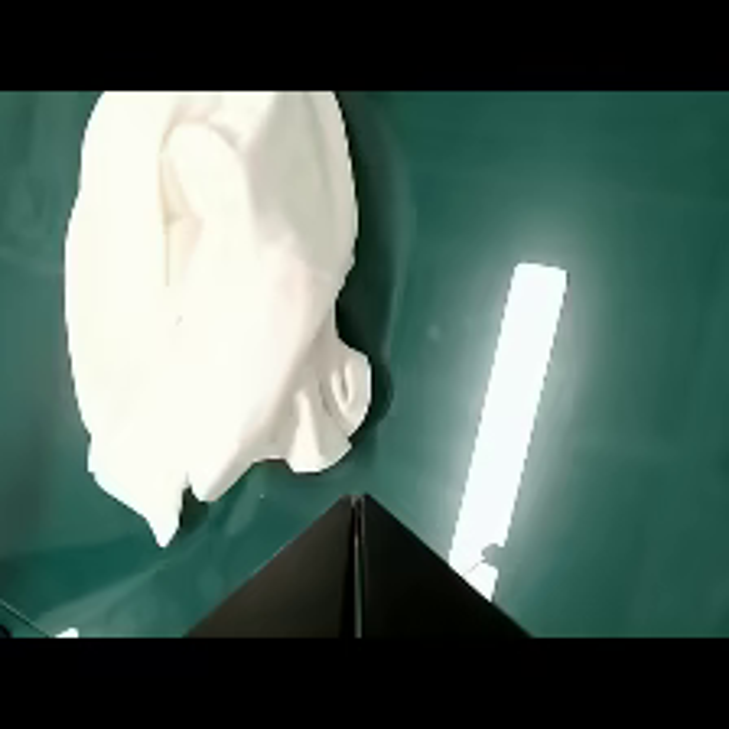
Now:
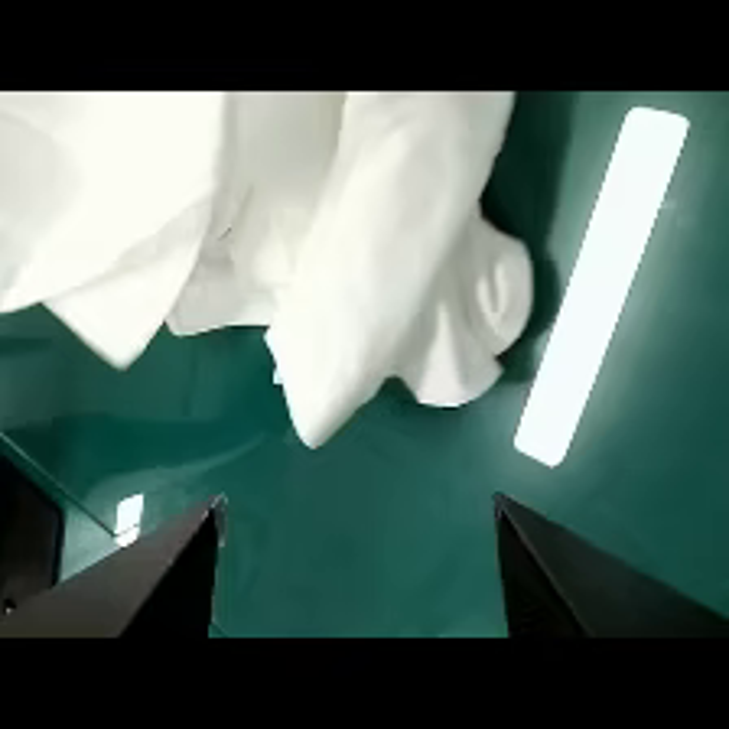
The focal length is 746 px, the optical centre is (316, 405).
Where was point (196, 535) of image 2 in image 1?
on the gripper
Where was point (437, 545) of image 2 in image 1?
hidden
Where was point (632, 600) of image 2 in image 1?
on the gripper
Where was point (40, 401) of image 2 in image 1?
out of view
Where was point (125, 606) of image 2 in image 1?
on the gripper
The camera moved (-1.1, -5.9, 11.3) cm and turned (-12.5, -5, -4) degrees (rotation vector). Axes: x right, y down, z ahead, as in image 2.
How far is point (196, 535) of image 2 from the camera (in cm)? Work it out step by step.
Match in image 1: it moves with the camera, so can't triangulate
Estimated depth ≈ 14.7 cm
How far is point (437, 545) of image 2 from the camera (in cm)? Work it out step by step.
Match in image 1: hidden, so can't triangulate
Estimated depth ≈ 36.3 cm
